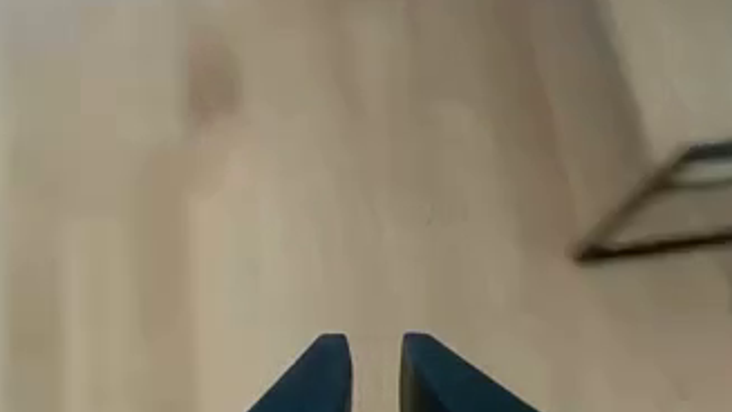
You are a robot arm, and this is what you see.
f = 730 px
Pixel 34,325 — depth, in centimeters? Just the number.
49.6
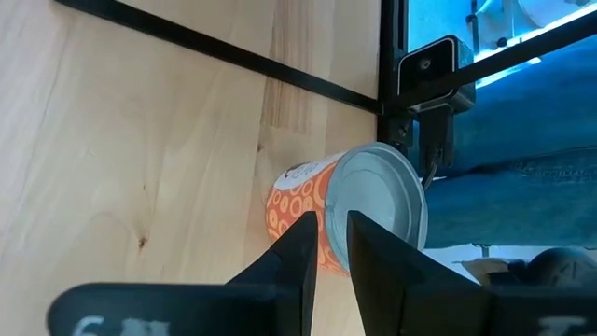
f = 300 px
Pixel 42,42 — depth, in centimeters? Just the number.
12.6
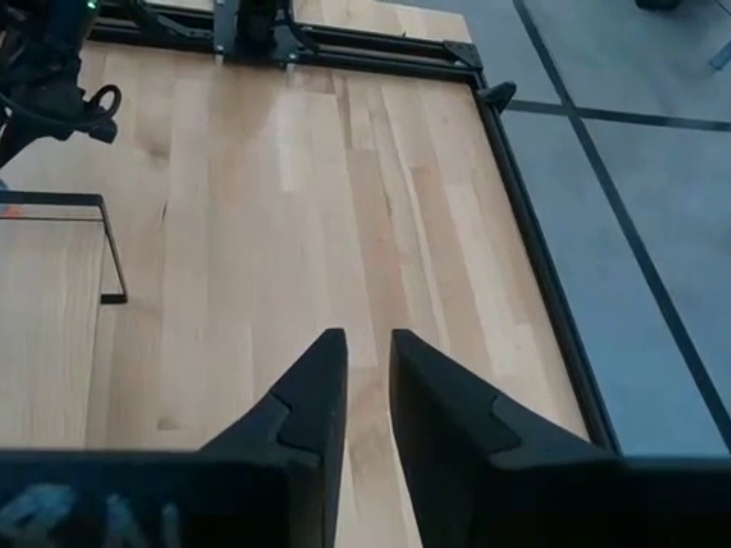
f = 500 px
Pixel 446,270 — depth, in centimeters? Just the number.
64.8
